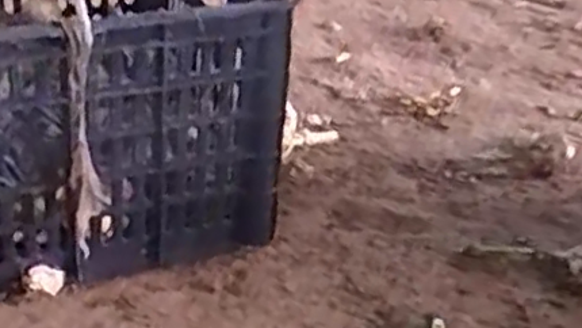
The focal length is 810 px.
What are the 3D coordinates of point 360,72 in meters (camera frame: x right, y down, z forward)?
(0.094, -0.124, 1.134)

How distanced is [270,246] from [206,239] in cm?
6.6

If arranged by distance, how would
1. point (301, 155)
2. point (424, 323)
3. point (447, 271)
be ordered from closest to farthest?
point (424, 323)
point (447, 271)
point (301, 155)

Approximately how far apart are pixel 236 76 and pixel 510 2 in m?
0.945

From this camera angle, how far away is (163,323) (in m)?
0.627

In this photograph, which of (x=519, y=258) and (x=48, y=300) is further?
(x=519, y=258)

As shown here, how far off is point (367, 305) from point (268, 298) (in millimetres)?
82

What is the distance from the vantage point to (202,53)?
61.4cm

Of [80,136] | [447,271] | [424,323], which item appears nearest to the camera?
[80,136]

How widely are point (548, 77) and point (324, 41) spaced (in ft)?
1.050

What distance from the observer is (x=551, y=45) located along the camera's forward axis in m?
1.258

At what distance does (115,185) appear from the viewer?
25.10 inches

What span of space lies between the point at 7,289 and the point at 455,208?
45.3 cm

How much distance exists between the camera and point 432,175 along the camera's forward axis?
90.7 cm

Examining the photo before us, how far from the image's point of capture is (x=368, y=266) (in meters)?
0.726

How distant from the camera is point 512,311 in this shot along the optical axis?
68.5 cm

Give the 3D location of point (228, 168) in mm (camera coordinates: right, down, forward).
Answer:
(-54, 4, 693)

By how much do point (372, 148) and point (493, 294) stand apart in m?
0.289

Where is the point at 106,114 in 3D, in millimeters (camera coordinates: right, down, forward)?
(-138, -37, 600)

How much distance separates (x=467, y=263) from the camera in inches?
29.17

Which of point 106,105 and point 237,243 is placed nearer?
point 106,105

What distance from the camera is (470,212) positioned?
83.8 cm

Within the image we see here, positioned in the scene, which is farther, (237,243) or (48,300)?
(237,243)
